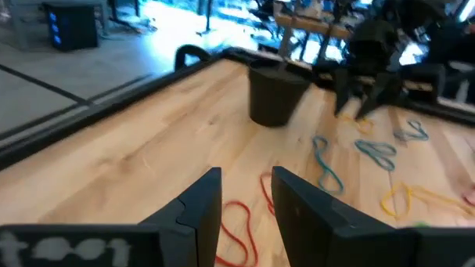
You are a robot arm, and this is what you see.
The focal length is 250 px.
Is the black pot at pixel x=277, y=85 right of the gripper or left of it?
Right
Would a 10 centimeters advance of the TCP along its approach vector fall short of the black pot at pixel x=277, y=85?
Yes
